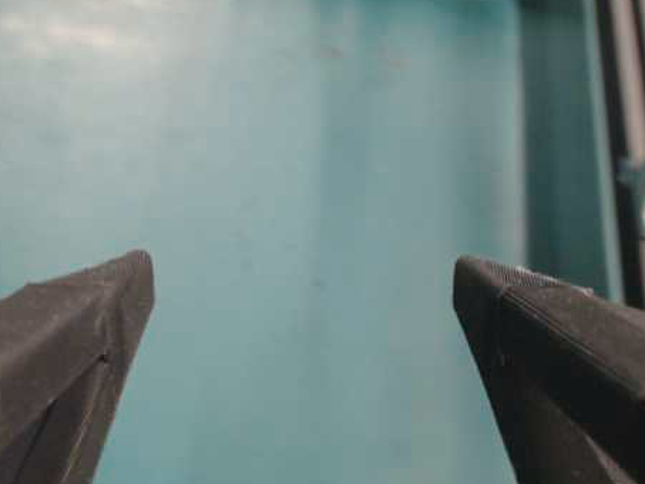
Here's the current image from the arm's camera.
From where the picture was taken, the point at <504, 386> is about 5.6 inches away.
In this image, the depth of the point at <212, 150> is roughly 13.6 inches.
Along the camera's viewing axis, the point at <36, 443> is 5.3 inches out.
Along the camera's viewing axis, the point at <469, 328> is 6.2 inches out.
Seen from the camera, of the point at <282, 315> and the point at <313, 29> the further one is the point at <313, 29>.
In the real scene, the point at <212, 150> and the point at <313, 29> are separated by 3.2 inches, point to point.
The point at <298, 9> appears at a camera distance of 15.6 inches.
